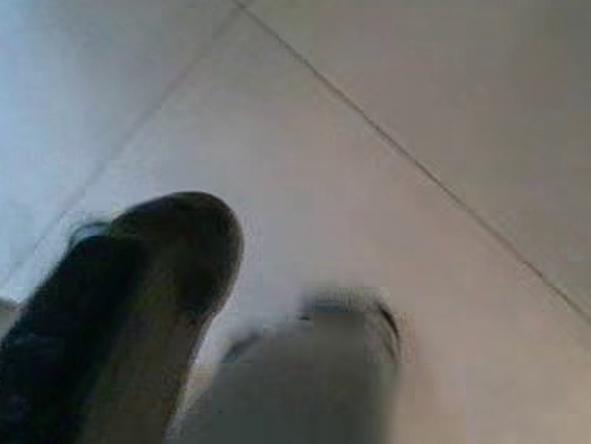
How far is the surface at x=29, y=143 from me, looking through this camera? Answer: 64.6 cm.
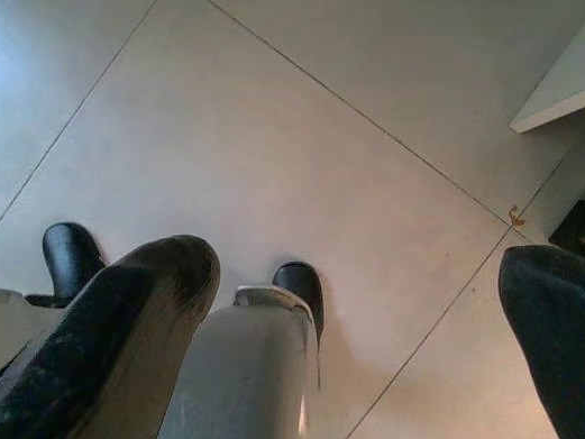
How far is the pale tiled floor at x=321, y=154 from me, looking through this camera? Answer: 59.4 cm.
